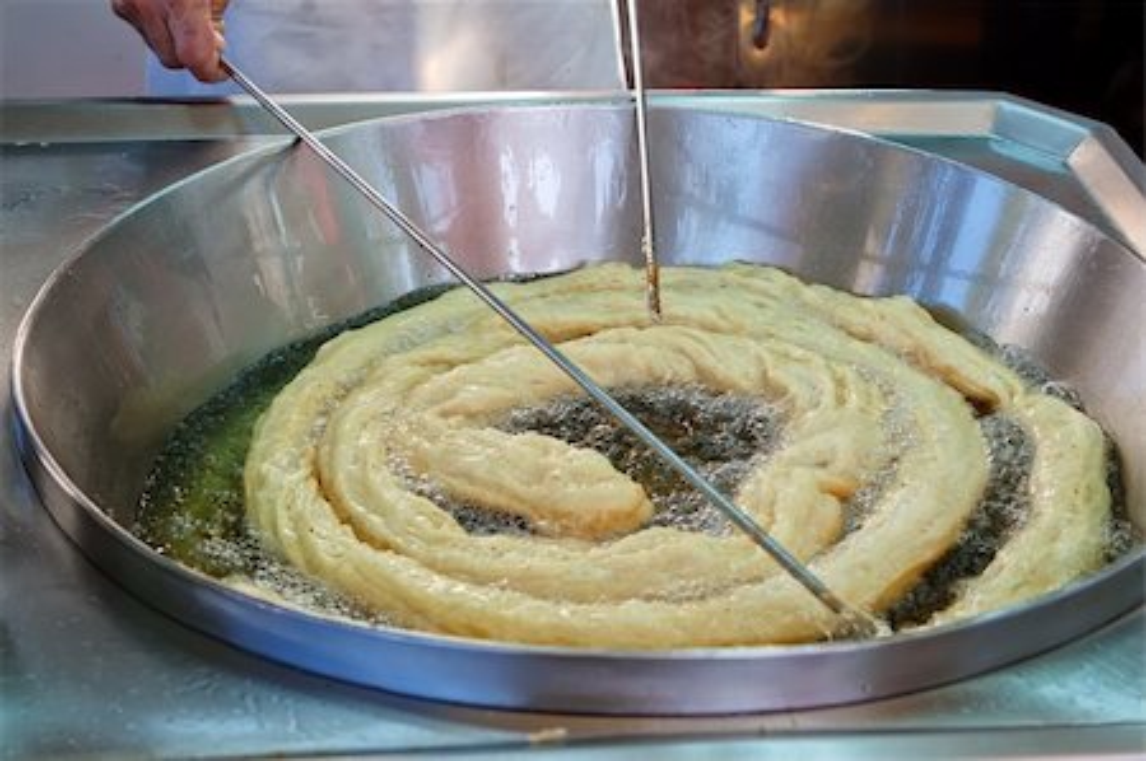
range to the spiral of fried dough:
1.22 m
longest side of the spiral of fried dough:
0.49 m
